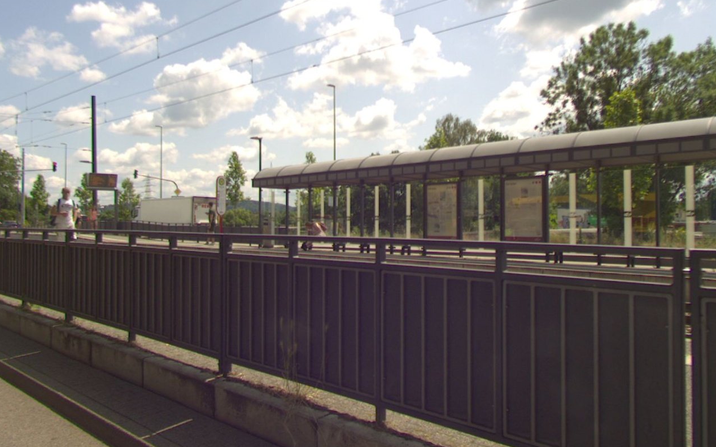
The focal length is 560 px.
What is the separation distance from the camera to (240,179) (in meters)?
57.2

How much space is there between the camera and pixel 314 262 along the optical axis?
17.1 m

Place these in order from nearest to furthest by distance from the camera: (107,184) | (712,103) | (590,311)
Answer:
1. (590,311)
2. (107,184)
3. (712,103)

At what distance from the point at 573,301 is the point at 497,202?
19.3ft

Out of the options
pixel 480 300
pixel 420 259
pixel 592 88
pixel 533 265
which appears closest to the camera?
pixel 480 300

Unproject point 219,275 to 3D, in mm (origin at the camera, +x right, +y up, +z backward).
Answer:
(-3937, -1444, -15990)

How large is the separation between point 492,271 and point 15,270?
9.56 metres

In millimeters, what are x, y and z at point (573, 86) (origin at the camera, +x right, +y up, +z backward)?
(17204, 10637, -44922)

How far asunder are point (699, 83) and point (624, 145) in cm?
3311

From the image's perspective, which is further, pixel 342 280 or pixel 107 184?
pixel 107 184

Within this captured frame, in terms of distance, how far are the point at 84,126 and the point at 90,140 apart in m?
0.88

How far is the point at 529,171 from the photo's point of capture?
15.9 meters

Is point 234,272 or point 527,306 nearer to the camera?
point 527,306

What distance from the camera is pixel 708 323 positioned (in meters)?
8.12

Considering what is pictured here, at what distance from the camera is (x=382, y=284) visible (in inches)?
553

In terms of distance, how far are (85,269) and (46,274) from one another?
131 cm

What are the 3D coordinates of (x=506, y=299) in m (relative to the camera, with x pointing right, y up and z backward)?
(2.65, -1.33, -10.17)

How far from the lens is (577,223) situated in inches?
587

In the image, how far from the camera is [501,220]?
1630 cm

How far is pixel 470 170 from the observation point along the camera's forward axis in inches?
592

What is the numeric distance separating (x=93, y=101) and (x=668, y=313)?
34242 mm

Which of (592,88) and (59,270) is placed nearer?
(59,270)

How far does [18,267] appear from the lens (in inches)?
270
